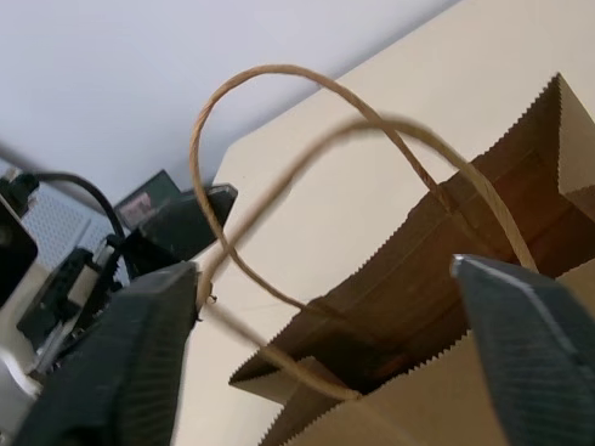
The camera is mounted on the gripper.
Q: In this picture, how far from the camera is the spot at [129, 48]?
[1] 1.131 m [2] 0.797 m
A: 2
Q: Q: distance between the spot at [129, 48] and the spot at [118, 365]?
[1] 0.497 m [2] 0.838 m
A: 2
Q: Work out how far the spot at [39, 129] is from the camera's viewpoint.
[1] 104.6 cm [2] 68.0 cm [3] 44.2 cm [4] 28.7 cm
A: 1
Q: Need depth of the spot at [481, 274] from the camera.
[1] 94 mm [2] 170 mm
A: 1
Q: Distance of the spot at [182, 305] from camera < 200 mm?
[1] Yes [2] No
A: 1
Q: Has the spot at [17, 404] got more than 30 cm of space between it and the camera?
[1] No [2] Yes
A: 1
